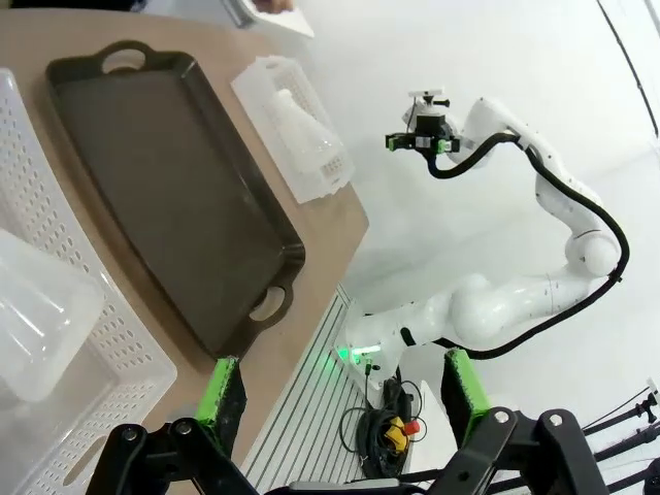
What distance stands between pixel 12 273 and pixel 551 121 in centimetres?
157.6

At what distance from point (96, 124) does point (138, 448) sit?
0.386 m

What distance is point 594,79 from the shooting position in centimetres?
107.5

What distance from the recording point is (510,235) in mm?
1535

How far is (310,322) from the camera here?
0.598 meters

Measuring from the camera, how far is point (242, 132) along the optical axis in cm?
62.2

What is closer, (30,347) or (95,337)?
(30,347)

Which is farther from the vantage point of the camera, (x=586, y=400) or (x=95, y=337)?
(x=586, y=400)

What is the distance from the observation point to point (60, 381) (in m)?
0.233

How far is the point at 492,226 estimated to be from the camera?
1.554 m

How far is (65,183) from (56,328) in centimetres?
18.2

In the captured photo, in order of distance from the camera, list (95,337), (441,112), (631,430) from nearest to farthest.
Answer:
(95,337) < (441,112) < (631,430)

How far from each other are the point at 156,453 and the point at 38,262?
0.186 m

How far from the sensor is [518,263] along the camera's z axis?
1.559m

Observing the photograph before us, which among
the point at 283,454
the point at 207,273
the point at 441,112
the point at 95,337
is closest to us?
the point at 95,337

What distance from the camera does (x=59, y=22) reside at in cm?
31.5

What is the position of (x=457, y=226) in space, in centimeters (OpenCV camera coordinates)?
(57.3, -11.6, 161.0)

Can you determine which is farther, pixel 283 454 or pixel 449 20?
pixel 449 20

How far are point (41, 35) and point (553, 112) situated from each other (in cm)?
153.6

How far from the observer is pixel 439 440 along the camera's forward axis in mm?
1320

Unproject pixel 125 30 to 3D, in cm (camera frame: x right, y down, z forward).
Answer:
(-29.9, -32.5, 42.2)

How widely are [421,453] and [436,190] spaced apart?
106.2 cm

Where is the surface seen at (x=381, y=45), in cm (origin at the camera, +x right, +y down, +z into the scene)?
(20.1, -80.8, 130.3)
